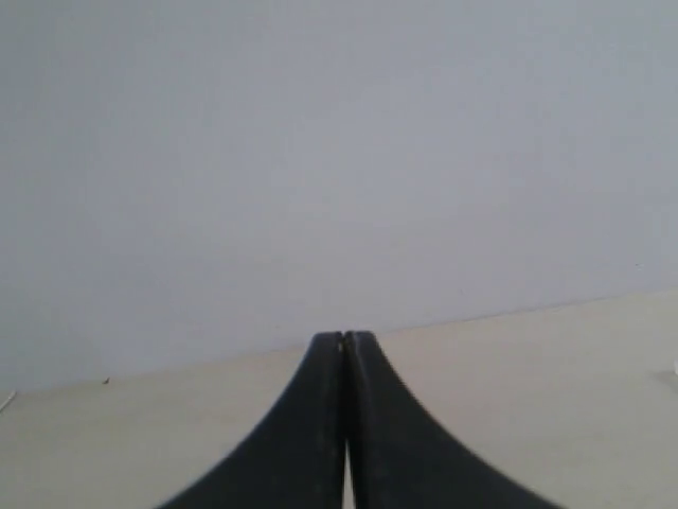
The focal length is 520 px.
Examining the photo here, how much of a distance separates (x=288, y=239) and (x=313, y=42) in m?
0.241

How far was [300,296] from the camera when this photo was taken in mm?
691

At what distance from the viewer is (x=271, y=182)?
65.3 centimetres

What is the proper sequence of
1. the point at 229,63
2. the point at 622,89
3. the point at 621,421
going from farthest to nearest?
the point at 622,89
the point at 229,63
the point at 621,421

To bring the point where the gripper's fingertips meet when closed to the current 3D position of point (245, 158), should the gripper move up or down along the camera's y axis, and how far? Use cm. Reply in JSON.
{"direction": "up", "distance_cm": 12.1}

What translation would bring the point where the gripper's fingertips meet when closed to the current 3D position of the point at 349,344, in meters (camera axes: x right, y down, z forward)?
(0.001, -0.008, -0.011)

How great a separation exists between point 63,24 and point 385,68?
370mm

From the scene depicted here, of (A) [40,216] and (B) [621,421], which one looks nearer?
(B) [621,421]

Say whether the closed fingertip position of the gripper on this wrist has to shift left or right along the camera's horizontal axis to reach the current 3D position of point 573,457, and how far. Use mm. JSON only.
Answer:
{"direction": "right", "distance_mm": 199}

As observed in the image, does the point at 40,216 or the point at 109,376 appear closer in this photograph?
the point at 40,216

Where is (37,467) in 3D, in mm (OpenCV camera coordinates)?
(-303, 239, 532)

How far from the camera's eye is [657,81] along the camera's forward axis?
678 mm

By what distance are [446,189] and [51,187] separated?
0.487 metres

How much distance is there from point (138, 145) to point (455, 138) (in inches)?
15.42

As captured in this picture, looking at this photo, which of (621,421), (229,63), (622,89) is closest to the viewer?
(621,421)

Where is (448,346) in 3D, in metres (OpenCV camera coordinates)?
(0.142, 0.147, 0.666)

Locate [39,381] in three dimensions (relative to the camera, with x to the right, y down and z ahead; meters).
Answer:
(-0.385, 0.195, 0.682)

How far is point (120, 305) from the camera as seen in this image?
67.0cm

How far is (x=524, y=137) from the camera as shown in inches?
26.71

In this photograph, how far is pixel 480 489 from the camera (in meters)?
0.061

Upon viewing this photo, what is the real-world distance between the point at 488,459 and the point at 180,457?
29.3 cm

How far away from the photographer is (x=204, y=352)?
2.290ft

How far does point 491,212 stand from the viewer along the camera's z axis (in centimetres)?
69.7

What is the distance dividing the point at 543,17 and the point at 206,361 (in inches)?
24.19

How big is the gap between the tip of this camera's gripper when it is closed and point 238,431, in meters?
0.475

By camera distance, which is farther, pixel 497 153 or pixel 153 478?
pixel 497 153

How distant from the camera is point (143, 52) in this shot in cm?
60.4
